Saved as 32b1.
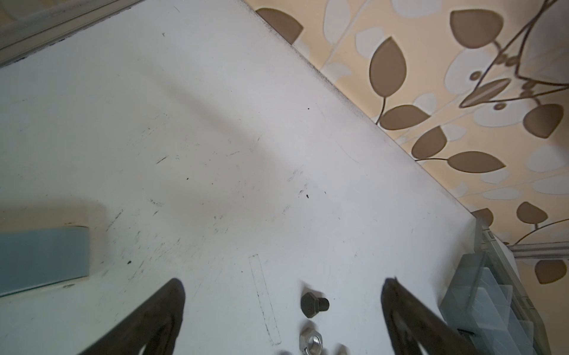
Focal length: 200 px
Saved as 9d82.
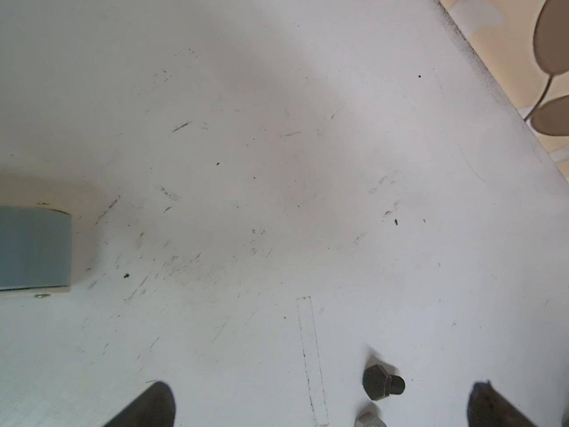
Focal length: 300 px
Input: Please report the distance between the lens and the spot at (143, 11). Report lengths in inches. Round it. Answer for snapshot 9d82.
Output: 9 inches
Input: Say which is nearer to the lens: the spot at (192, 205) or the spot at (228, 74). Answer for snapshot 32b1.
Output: The spot at (192, 205)
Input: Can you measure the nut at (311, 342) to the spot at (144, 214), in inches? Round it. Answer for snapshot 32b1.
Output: 9 inches
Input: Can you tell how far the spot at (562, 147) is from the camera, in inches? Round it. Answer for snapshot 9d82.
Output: 16 inches
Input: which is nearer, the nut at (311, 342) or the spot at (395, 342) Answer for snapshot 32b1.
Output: The spot at (395, 342)
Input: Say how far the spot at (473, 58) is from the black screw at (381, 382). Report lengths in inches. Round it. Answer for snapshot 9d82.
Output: 16 inches
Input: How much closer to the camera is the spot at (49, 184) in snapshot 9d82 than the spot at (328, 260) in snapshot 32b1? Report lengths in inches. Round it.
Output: 4 inches
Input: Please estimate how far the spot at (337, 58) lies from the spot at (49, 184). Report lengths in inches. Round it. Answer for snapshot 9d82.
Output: 9 inches
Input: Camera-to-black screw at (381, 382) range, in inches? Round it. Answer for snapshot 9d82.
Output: 8 inches
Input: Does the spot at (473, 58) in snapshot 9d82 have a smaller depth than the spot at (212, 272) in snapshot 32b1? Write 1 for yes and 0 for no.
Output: 0
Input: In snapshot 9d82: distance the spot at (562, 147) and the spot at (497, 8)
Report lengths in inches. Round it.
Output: 9 inches
